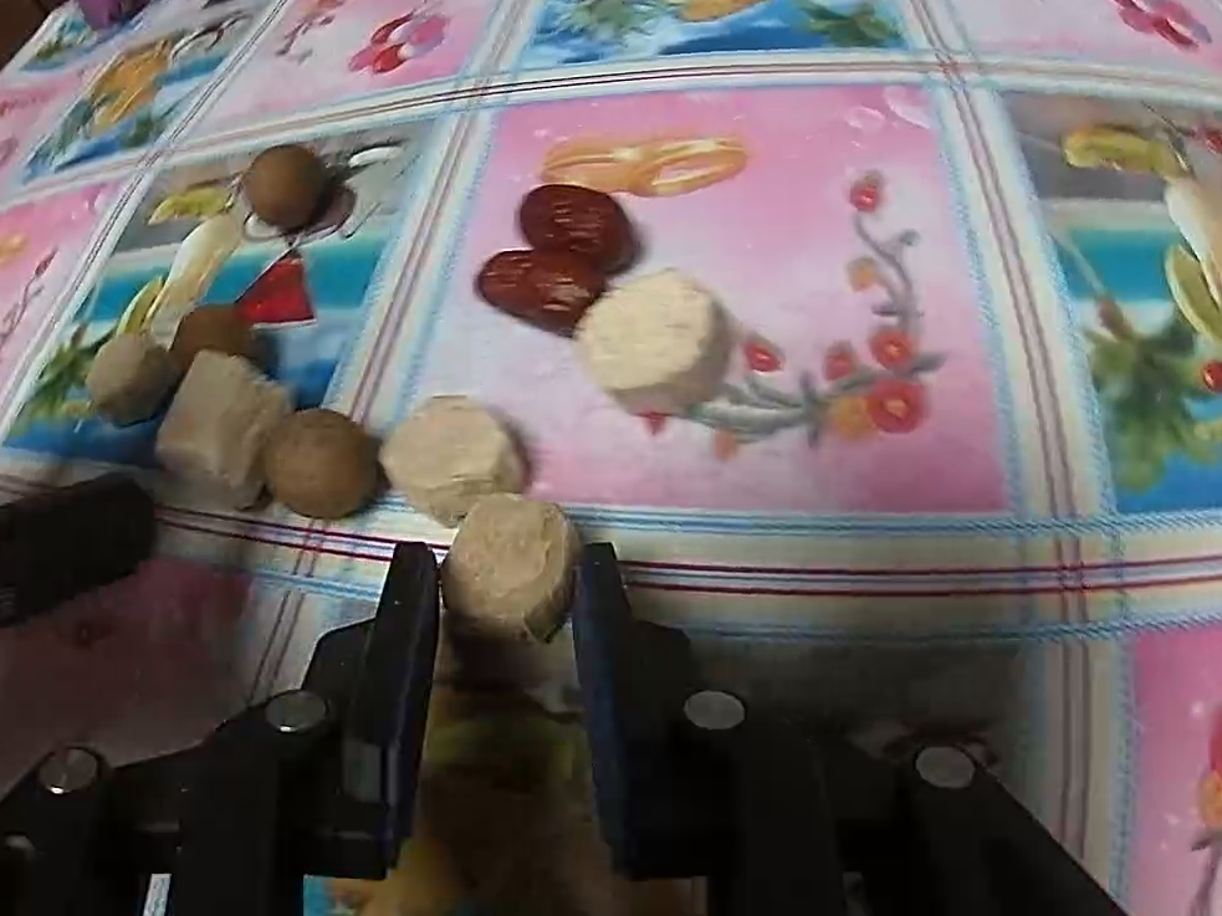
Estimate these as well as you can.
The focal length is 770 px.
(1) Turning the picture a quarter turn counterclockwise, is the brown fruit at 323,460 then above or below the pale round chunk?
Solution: below
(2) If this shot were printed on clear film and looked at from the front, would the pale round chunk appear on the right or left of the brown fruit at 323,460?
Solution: right
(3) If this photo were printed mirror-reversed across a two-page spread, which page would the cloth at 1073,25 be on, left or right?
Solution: left
